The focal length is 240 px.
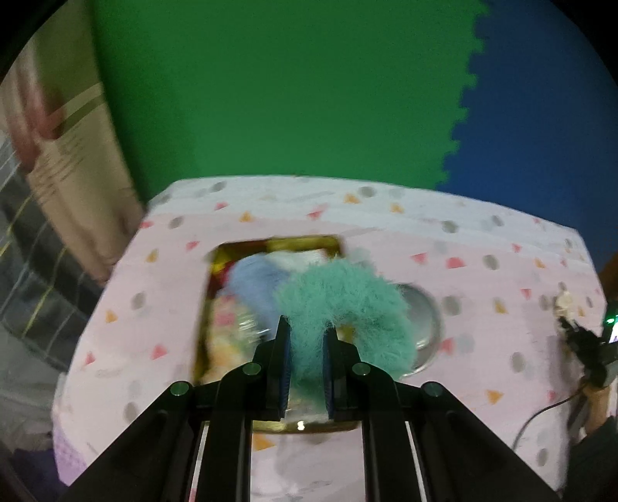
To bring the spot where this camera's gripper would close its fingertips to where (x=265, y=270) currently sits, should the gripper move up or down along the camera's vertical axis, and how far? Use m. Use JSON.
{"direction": "up", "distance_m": 0.027}

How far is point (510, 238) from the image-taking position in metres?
0.353

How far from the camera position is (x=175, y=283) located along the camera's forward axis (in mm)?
335

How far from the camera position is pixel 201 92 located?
348 millimetres

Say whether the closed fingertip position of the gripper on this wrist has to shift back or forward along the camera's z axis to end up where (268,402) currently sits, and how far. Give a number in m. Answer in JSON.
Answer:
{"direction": "back", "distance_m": 0.065}

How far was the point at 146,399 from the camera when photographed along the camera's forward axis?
22.4 cm

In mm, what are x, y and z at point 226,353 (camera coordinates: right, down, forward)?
(-80, 90, 213)

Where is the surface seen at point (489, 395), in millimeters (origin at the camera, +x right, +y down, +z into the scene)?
(240, 175, 207)

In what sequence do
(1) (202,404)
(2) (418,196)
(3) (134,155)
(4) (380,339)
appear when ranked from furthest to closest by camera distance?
(3) (134,155) > (2) (418,196) > (4) (380,339) > (1) (202,404)

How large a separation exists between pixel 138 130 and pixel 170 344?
521 millimetres

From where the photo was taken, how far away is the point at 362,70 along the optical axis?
29.0cm

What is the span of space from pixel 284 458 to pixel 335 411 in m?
0.217

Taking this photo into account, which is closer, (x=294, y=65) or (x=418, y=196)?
(x=294, y=65)

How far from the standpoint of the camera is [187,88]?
0.338 metres

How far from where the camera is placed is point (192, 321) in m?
0.295

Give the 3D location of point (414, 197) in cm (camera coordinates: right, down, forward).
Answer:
(20.9, -12.7, 42.1)

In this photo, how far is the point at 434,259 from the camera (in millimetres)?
340

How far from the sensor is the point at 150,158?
481 mm

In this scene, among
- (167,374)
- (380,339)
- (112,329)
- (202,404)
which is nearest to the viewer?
(202,404)

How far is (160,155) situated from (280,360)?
61.5cm

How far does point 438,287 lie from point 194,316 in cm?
35.0

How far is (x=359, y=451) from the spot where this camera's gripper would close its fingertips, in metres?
0.190

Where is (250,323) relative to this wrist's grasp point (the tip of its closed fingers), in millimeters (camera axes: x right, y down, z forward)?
(-57, 26, 99)

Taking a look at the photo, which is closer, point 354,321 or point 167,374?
point 354,321

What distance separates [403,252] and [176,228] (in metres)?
0.411

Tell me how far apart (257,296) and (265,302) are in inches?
0.42

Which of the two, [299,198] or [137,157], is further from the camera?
[137,157]
